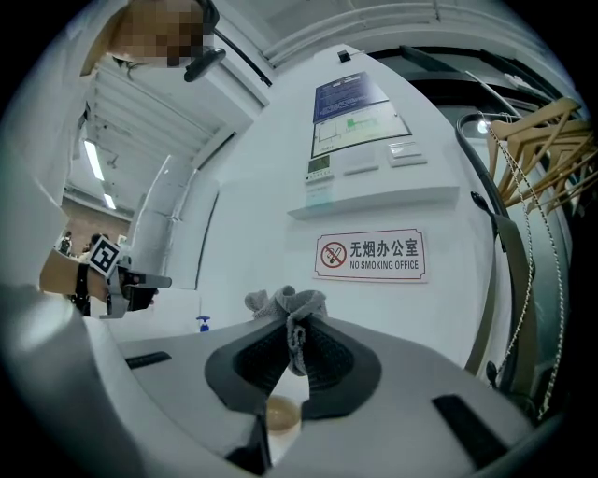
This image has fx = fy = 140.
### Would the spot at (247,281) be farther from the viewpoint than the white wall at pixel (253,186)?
No

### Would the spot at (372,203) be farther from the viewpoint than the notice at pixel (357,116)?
No

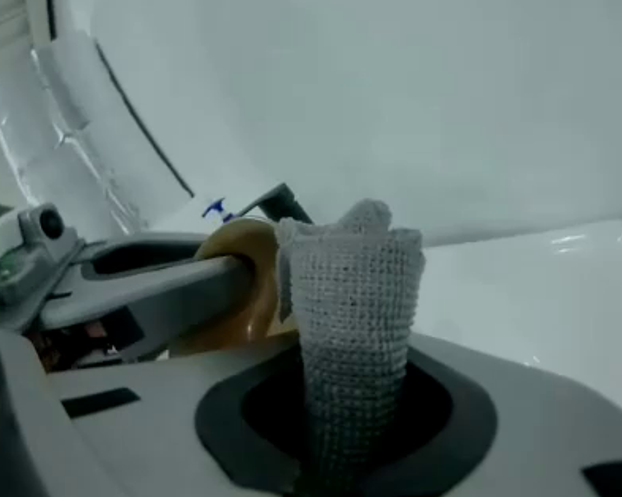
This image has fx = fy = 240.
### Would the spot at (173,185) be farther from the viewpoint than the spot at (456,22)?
Yes

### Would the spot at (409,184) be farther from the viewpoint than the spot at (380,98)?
Yes

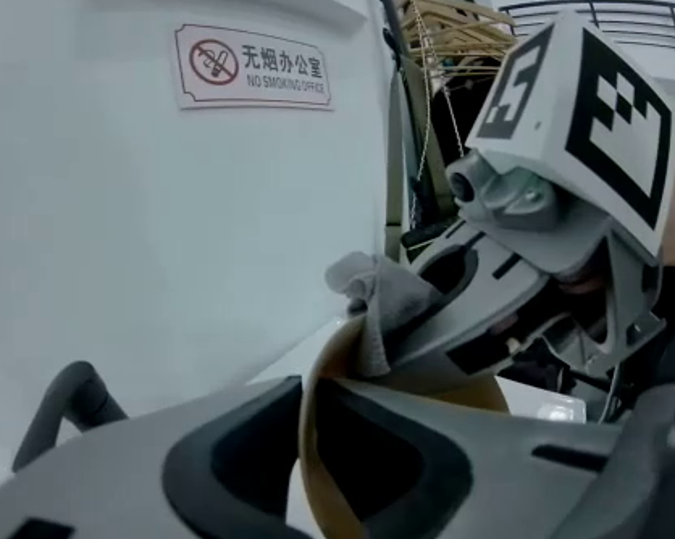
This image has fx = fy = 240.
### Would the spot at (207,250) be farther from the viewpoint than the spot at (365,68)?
No

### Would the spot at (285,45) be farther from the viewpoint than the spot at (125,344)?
Yes

